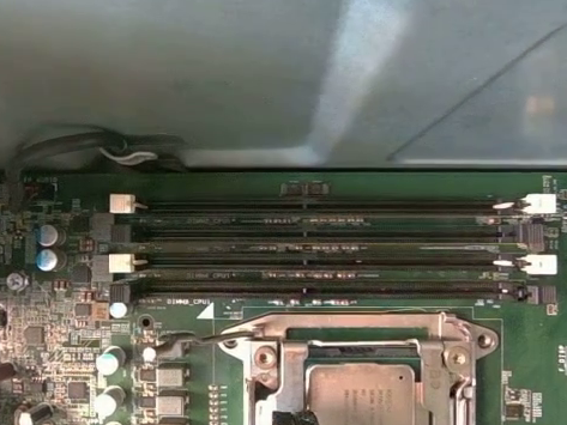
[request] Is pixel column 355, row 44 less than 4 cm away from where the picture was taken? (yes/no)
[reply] no
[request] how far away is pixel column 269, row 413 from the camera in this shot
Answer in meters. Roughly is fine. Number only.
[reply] 0.17
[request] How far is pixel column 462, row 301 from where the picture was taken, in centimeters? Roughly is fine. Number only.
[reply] 18
